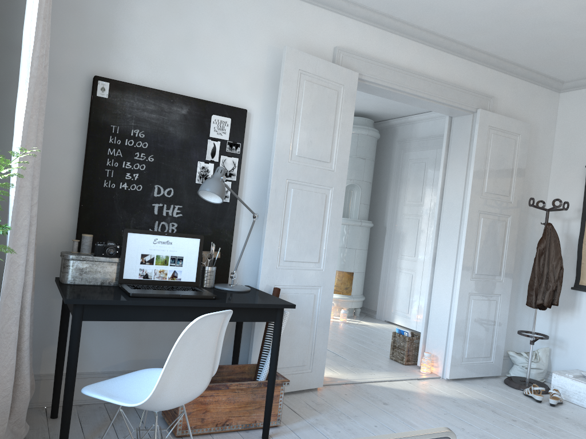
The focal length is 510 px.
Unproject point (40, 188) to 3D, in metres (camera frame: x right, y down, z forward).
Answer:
(-1.41, -0.22, 2.84)

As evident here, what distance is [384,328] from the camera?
21.0ft

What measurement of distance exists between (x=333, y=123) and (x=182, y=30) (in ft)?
3.87

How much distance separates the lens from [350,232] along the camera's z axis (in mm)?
6804

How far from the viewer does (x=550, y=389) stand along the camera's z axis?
4.29 metres

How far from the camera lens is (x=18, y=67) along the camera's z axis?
108 inches

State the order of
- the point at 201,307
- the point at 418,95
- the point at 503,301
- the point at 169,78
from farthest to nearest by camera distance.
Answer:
the point at 503,301 → the point at 418,95 → the point at 169,78 → the point at 201,307

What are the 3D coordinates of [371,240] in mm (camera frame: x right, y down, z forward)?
(1155, 178, 7448)

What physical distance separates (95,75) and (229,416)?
2.07m

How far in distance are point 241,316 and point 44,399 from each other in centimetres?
128

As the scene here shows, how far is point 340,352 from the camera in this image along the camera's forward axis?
4.90m

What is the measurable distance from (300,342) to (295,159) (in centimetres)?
128

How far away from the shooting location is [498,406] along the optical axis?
382 cm

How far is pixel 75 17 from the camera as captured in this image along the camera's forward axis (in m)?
2.87

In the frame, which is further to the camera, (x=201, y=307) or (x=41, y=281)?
(x=41, y=281)

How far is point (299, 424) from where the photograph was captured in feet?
9.99

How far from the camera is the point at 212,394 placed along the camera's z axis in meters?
2.76

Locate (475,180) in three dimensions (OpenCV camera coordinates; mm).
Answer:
(1559, -410, 4339)

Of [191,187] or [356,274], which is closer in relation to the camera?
[191,187]

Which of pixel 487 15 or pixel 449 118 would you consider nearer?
pixel 487 15

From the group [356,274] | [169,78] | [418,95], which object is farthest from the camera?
[356,274]

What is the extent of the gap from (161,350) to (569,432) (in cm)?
279

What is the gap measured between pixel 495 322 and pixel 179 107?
3.33m
